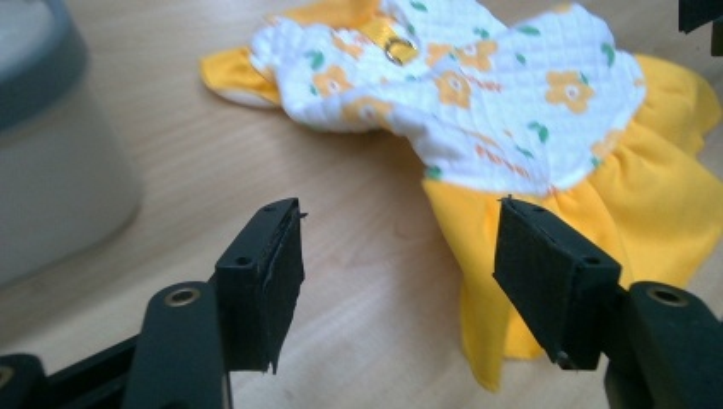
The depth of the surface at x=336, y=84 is 9 inches.
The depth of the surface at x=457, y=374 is 6 inches.
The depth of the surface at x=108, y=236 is 7 inches.
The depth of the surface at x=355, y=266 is 7 inches.
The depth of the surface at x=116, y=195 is 6 inches.
